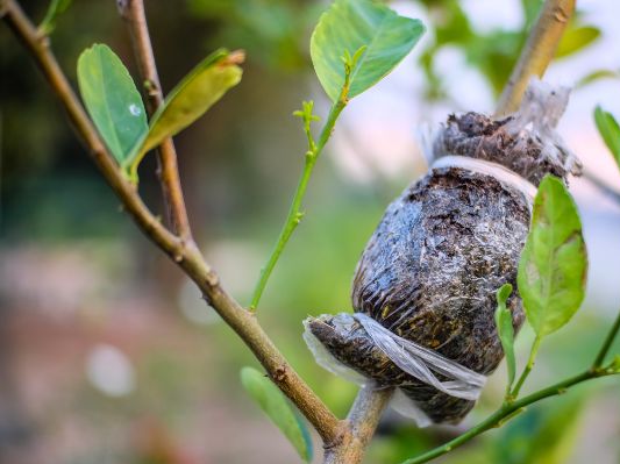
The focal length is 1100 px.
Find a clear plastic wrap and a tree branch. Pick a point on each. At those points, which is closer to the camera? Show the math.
Clear plastic wrap: pixel (447, 262), depth ≈ 39.9 cm
Tree branch: pixel (480, 428), depth ≈ 35.9 cm
Compare the depths: 35.9 < 39.9
Closer: tree branch
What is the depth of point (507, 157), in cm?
41.8
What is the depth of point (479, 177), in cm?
41.4
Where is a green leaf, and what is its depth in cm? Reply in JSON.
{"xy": [553, 259], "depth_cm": 35.9}
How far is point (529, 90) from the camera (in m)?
0.42
